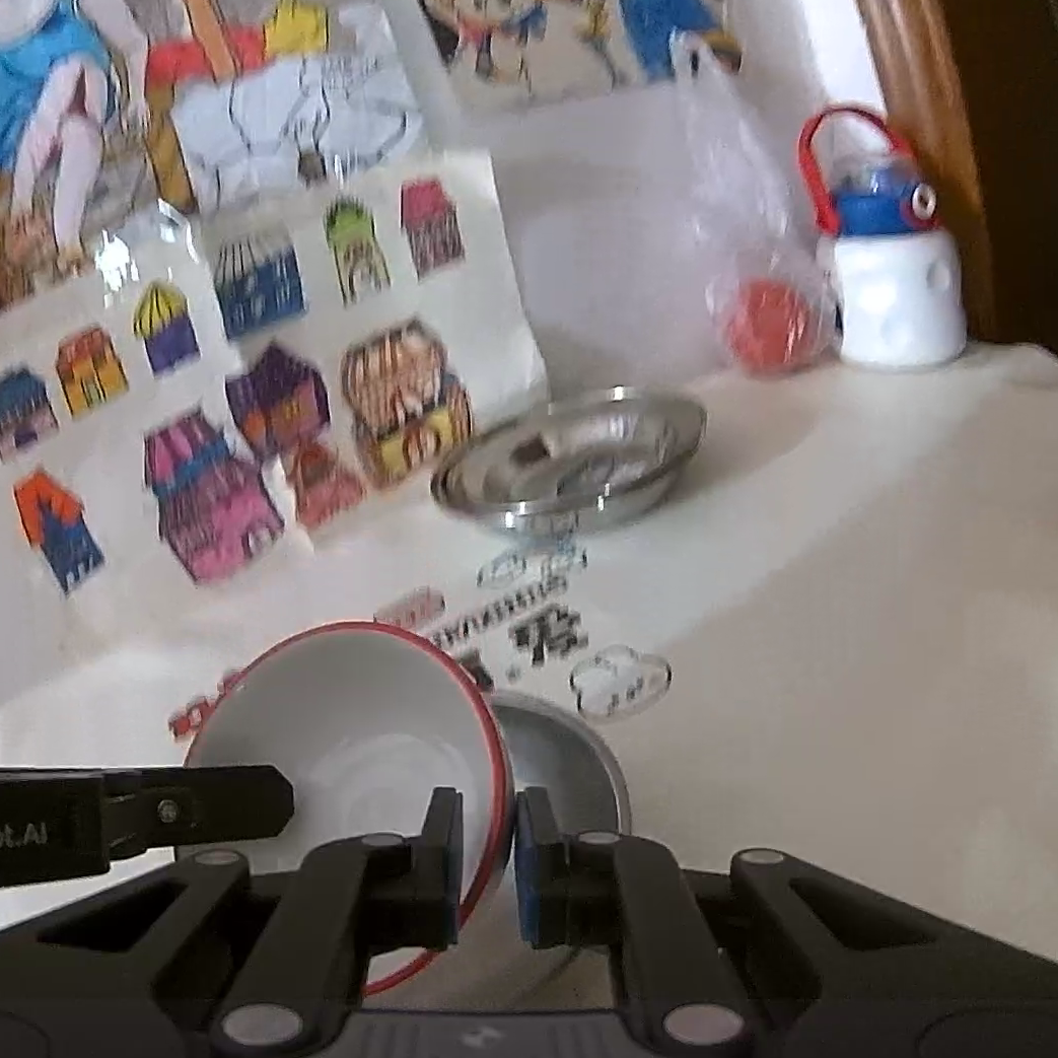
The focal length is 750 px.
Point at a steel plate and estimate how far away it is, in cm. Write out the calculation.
Pixel: (577, 459)
Edges: (449, 514), (706, 421)
Size in the image = √((706 - 449)² + (514 - 421)²) = 273 px
Physical size ≈ 15.7 cm
Distance from the camera = focal length · physical size / size in the image = 750 · 15.7 / 273 = 43.1 cm
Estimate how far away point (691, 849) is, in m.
0.232
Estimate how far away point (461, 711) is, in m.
0.159
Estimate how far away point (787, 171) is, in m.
0.424
